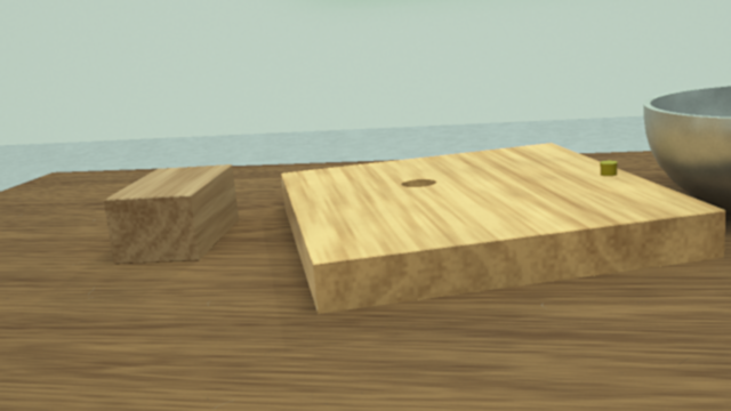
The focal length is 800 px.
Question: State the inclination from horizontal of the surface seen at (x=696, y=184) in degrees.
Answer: 51

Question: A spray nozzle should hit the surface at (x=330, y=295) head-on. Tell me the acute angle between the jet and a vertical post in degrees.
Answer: 90

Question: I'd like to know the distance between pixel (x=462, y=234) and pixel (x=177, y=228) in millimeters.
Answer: 163

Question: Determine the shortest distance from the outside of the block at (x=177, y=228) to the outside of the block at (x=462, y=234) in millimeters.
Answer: 31

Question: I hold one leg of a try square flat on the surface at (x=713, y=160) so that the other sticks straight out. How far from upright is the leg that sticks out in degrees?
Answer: 75

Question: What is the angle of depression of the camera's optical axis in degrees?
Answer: 14

